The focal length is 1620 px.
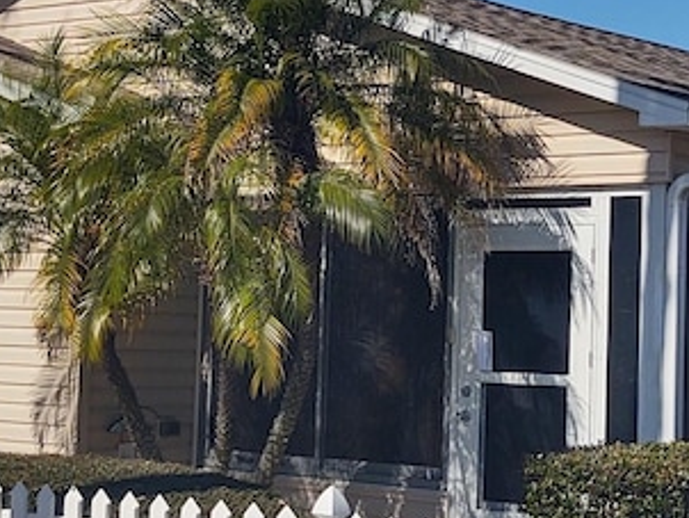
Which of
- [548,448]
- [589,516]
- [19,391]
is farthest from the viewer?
[19,391]

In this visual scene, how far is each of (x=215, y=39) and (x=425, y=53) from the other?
4.21 feet

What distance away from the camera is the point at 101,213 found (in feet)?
32.6

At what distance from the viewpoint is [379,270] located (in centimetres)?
1099

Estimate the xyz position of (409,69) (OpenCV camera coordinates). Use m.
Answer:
(0.38, -1.11, 9.44)

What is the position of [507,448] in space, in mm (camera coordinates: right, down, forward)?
(1045, 1213, 10366)

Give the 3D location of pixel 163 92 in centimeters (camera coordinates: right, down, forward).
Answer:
(-118, -108, 1060)

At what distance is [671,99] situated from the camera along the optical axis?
910 centimetres

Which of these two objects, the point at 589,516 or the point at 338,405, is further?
the point at 338,405

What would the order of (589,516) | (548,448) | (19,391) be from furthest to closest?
(19,391), (548,448), (589,516)

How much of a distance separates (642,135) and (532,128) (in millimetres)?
794

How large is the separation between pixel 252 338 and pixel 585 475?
193 cm

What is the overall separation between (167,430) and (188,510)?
566cm

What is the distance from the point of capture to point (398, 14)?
975 cm

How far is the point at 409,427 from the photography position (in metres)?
10.9

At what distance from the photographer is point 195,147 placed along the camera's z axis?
923 cm

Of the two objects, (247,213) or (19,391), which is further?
(19,391)

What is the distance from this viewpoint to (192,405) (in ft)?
40.6

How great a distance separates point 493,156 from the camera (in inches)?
400

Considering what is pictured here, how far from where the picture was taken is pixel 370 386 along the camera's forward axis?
11.1 meters

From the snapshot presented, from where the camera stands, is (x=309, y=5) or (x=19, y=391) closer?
(x=309, y=5)

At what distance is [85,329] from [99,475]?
4.93ft

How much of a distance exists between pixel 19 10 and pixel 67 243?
3745 mm
